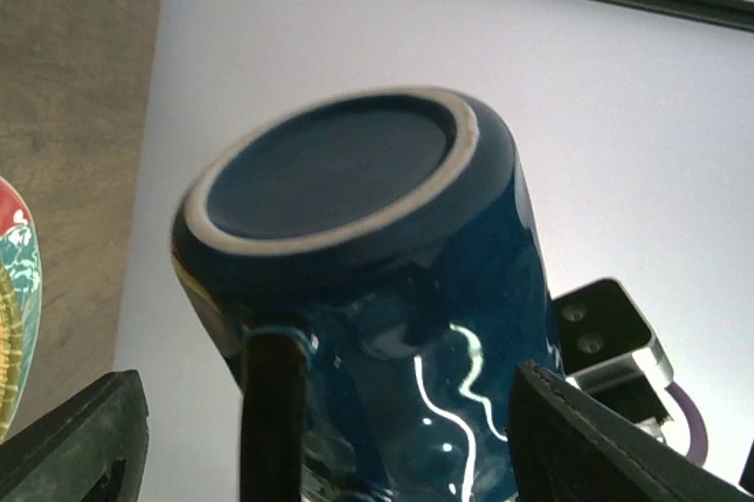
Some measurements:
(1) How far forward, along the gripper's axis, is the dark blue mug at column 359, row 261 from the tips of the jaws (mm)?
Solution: 12
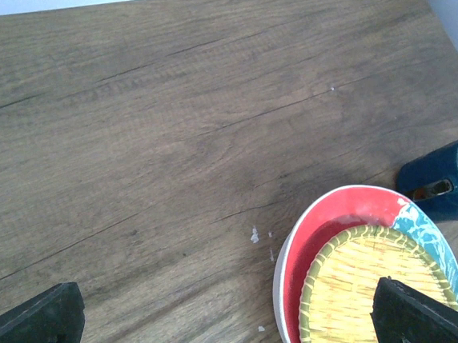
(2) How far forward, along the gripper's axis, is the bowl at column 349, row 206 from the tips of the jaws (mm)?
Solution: 211
